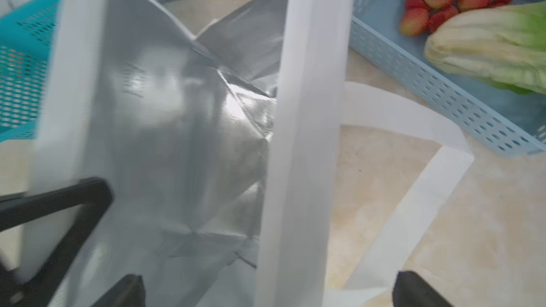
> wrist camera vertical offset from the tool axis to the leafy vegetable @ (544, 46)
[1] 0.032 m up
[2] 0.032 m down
[1]
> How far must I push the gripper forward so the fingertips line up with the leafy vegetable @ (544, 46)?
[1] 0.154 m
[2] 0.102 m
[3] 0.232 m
[3]
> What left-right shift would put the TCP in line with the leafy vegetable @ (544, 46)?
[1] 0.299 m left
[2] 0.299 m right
[2]
